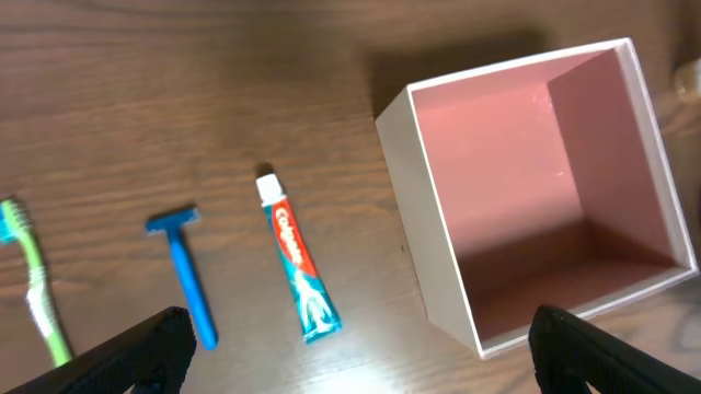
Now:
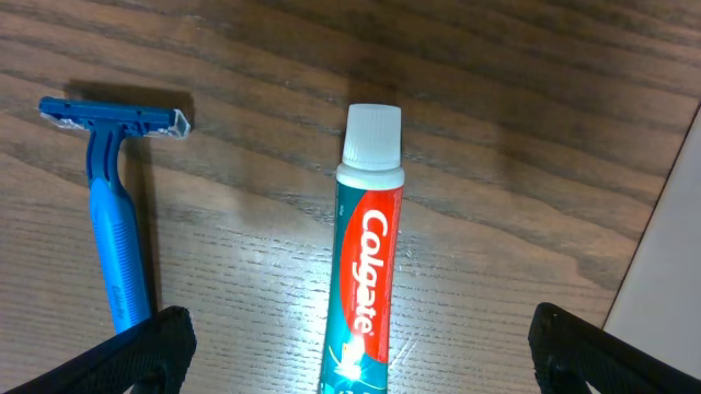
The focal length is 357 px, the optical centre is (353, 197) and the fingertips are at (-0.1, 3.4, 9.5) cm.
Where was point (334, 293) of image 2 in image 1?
[280, 251]
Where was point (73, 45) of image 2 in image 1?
[148, 203]
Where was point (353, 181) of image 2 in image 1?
[268, 203]
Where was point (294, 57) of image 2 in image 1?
[230, 175]
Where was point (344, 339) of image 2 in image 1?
[293, 270]
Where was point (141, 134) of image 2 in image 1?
[183, 223]
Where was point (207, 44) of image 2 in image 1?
[197, 183]
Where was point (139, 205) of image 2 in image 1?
[188, 254]
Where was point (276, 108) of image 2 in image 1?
[230, 195]
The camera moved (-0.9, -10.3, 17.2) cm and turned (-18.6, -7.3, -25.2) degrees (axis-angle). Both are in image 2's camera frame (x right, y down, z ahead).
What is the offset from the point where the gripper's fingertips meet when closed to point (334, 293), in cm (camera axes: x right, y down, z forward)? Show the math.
Same point in image 1: (280, 251)
Lens distortion: small
Without the rotation = (280, 251) rotated by (18.6, 7.3, 25.2) degrees = (334, 111)
Parallax in y = 111 − 293 = -182 px
Pixels from centre = 111 − 197 = -86 px
Depth = (focal length × move down − pixels from centre × move ahead) ÷ parallax = (357 × (-10.3) − (-86) × 17.2) ÷ (-182) = (-3677.1 − (-1479.2)) ÷ (-182) = -2197.9 ÷ (-182) = 12.1 cm
Right of the camera = (x − centre x) × depth ÷ focal length = (334 − 353) × 12.1 ÷ 357 = -0.6 cm
Down from the camera = (y − centre y) × depth ÷ focal length = (293 − 197) × 12.1 ÷ 357 = 3.3 cm
From the fingertips = (right, down, depth) − fingertips = (-0.6, 3.3, 12.1) − (-0.1, 3.4, 9.5) = (-0.5, -0.1, 2.6) cm
If I closed now, would that point be between the fingertips? no
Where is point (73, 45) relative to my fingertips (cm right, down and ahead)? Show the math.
Same point in image 1: (148, 203)
Lens distortion: small
Without the rotation = (148, 203) rotated by (18.6, 7.3, 25.2) degrees = (232, 8)
Parallax in x = 232 − 73 = 159 px
Pixels from centre = 232 − 353 = -121 px
Depth = (focal length × move right − pixels from centre × move ahead) ÷ parallax = (357 × (-0.9) − (-121) × 17.2) ÷ 159 = (-321.3 − (-2081.2)) ÷ 159 = 1759.9 ÷ 159 = 11.1 cm
Right of the camera = (x − centre x) × depth ÷ focal length = (73 − 353) × 11.1 ÷ 357 = -8.7 cm
Down from the camera = (y − centre y) × depth ÷ focal length = (45 − 197) × 11.1 ÷ 357 = -4.7 cm
From the fingertips = (right, down, depth) − fingertips = (-8.7, -4.7, 11.1) − (-0.1, 3.4, 9.5) = (-8.6, -8.1, 1.6) cm
If I closed now, would that point be between the fingertips? no
